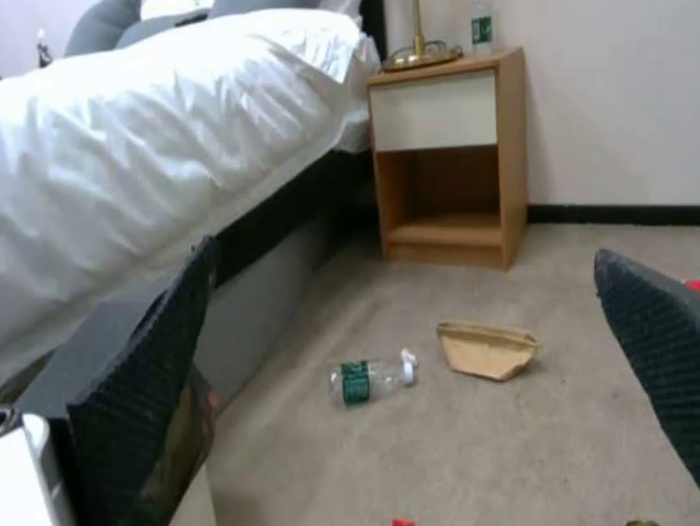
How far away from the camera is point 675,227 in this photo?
1216 mm

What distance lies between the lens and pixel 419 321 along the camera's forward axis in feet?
3.543

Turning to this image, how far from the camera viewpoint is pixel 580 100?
1242mm

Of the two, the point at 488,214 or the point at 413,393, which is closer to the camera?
the point at 413,393

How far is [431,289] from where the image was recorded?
1.198m

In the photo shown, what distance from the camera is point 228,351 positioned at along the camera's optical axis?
972 mm

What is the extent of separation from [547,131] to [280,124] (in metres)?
0.814

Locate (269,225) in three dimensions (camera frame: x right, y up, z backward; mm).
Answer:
(-187, 66, -1070)

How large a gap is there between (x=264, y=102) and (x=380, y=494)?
0.638m

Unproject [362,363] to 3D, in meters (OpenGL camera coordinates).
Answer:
(0.027, -0.148, -0.880)

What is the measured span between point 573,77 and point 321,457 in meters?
1.044

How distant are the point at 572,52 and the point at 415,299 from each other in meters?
0.683

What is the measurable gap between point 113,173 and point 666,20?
50.57 inches

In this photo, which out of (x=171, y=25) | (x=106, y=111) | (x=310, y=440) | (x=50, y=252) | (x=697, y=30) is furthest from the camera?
(x=171, y=25)

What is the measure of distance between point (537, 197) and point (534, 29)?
38.0 cm

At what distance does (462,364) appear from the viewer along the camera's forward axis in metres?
0.900

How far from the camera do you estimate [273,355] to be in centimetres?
108.7

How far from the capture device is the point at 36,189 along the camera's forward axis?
2.051 feet

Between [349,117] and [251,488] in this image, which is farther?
[349,117]

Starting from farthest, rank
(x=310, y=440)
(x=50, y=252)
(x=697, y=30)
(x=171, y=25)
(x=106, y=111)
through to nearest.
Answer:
(x=171, y=25), (x=697, y=30), (x=310, y=440), (x=106, y=111), (x=50, y=252)

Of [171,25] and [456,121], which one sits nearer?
[456,121]

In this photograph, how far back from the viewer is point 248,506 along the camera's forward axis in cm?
72.9

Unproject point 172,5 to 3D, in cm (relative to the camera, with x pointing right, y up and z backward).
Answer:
(-66.0, 72.2, -170.7)
